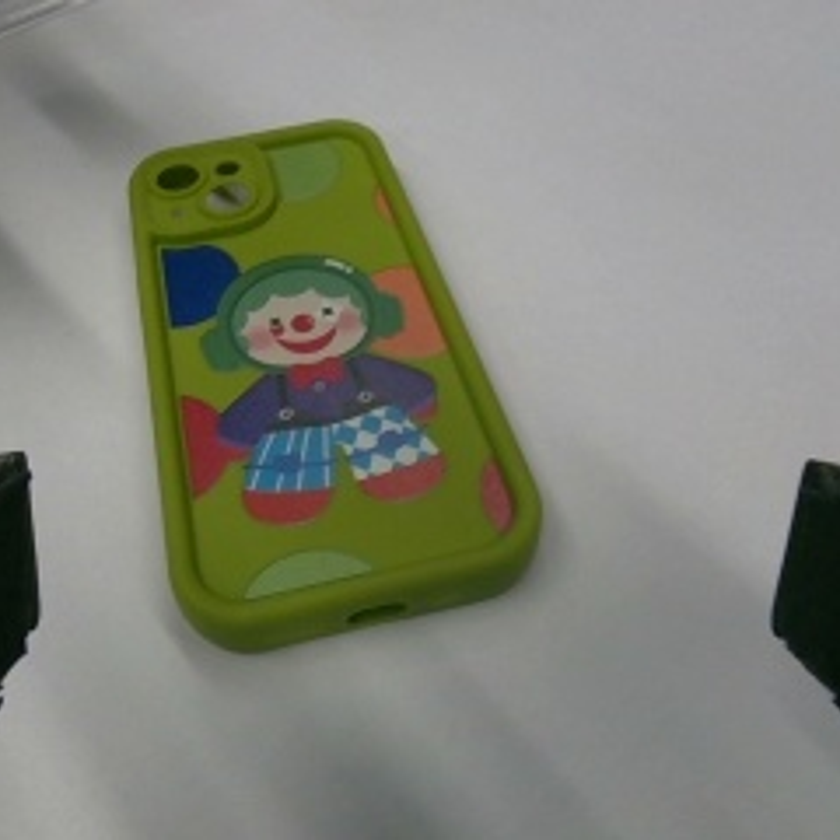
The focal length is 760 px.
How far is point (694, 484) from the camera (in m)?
0.17
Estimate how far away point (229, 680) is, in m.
0.15
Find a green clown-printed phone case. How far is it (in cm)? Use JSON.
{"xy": [351, 502], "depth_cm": 15.7}
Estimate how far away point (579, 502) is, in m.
0.16
